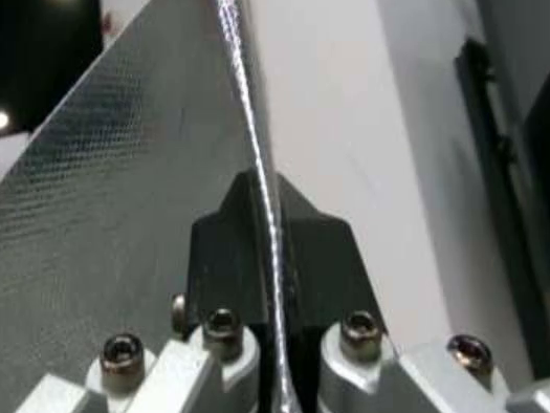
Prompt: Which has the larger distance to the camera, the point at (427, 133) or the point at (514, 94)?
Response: The point at (427, 133)

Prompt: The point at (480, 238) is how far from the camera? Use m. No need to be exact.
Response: 1.12 metres

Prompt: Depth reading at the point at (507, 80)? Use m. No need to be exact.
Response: 0.86 metres

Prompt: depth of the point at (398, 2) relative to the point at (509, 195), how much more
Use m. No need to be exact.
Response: 0.17 metres

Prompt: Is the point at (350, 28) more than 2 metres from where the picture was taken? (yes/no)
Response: No

